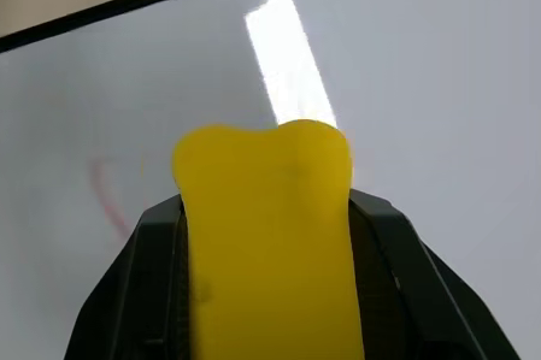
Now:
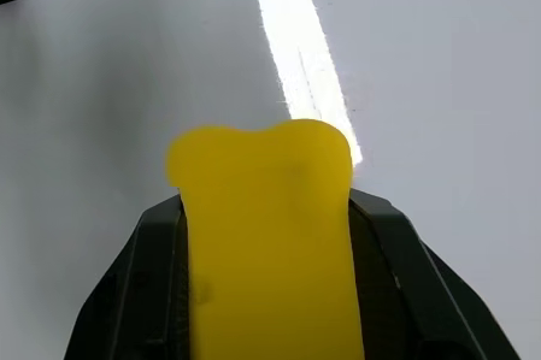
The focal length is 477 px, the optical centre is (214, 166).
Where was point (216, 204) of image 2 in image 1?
moved
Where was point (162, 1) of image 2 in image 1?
[89, 70]
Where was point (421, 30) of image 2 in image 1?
[342, 95]
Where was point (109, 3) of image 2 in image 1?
[38, 72]
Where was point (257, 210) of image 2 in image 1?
moved
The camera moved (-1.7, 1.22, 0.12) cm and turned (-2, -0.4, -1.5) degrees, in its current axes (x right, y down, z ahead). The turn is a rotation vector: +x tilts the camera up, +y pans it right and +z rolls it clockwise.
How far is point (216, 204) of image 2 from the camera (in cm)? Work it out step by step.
Same point in image 1: it moved, so can't triangulate
Estimated depth ≈ 8.4 cm
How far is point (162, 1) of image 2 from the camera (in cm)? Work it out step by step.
Same point in image 1: (89, 70)
Lens distortion: small
Corrected for the turn = (89, 70) rotated by (2, 0.4, 1.5) degrees = (94, 50)
Shift in x = 94 − 162 = -68 px
Pixels from centre = 94 − 214 = -120 px
Depth = (focal length × move right − pixels from centre × move ahead) / shift = (477 × (-1.7) − (-120) × 0.12) / (-68) = (-810.9 − (-14.4)) / (-68) = -796.5 / (-68) = 11.7 cm
